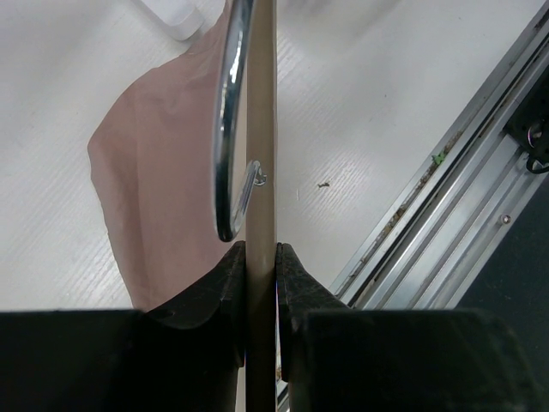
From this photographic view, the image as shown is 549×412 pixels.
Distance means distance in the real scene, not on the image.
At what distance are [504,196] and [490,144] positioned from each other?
6.2 centimetres

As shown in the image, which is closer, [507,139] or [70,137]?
[70,137]

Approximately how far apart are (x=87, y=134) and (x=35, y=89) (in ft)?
0.182

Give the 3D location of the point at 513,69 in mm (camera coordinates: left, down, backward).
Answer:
(-271, -163, -381)

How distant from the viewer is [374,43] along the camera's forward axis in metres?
0.347

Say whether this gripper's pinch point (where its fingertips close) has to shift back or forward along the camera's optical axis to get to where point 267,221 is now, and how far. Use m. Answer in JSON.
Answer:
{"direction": "back", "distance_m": 0.034}

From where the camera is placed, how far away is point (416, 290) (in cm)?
36.2

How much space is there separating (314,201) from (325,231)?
33 millimetres

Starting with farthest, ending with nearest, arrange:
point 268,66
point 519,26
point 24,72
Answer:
point 519,26 > point 24,72 > point 268,66

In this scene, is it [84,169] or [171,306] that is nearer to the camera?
[171,306]

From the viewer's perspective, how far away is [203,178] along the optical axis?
0.303 meters

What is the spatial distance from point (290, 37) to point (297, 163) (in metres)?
0.125

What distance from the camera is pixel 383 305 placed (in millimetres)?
355

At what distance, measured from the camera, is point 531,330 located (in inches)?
15.26

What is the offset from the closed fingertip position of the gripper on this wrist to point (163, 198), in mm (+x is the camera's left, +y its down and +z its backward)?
(97, -27, -155)

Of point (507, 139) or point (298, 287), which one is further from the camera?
point (507, 139)

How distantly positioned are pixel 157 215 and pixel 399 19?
31.9 cm

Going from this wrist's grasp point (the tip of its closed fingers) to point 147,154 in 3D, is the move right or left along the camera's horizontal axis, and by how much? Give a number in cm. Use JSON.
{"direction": "left", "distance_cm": 11.2}

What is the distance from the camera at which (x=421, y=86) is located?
0.358 m

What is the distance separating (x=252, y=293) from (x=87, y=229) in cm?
24.8

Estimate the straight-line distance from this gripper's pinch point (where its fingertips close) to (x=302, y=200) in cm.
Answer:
19.1

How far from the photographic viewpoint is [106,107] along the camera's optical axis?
0.301m

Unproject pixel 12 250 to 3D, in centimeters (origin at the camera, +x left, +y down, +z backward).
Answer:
(23.1, 3.4, -28.9)

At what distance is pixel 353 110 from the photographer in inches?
13.55

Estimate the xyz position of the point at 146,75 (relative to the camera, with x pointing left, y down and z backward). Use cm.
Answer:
(11.9, -12.3, -30.4)

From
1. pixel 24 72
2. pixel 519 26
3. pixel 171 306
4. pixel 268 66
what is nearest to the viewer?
pixel 171 306

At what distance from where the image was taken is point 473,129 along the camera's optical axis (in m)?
0.374
